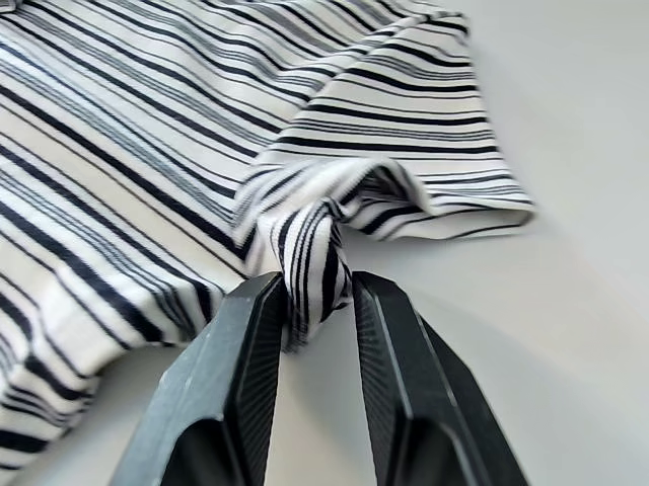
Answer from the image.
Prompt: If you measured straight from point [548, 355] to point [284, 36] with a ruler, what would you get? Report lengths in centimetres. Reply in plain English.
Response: From point [548, 355] to point [284, 36] it is 18 cm.

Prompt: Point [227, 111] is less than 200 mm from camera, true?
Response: Yes.

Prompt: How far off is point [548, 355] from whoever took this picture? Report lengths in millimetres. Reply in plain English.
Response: In this image, the depth of point [548, 355] is roughly 102 mm.

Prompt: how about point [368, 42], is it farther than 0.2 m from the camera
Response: No.

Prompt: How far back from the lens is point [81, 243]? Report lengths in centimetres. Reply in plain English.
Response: The depth of point [81, 243] is 10 cm.

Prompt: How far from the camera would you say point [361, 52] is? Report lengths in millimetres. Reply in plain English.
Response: Point [361, 52] appears at a camera distance of 142 mm.

